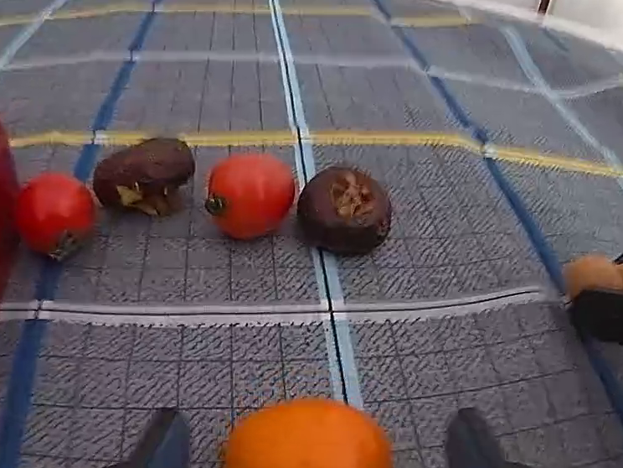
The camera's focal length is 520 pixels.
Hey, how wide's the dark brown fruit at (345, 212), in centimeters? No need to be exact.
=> 4
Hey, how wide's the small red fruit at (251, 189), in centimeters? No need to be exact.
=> 3
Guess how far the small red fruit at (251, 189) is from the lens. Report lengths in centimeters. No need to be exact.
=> 18
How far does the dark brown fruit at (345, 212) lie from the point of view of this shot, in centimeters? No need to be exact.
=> 19
